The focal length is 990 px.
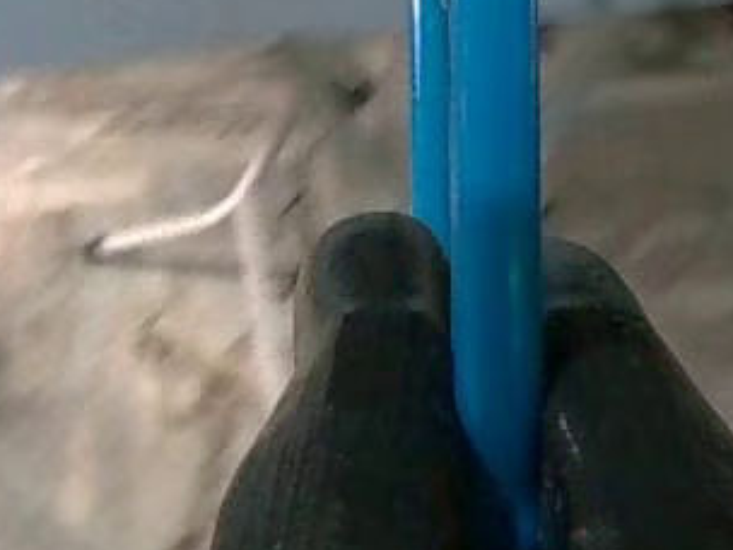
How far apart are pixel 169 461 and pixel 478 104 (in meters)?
0.94

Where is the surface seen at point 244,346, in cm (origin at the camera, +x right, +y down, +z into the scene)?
(-12.8, 7.5, 106.8)

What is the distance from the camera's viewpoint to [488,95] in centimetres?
6.6

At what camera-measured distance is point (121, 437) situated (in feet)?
3.23

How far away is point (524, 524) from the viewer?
0.07 meters

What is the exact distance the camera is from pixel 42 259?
1160 mm

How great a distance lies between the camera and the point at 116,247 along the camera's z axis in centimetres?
114.7

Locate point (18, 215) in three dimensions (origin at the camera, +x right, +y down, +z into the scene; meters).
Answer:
(-0.421, -0.073, 1.213)

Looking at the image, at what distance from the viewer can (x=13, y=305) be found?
1.11m

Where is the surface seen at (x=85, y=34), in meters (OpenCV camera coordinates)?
(-0.081, -0.070, 0.286)

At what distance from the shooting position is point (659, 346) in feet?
0.23

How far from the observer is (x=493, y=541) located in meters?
0.07

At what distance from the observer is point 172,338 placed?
107.2 cm
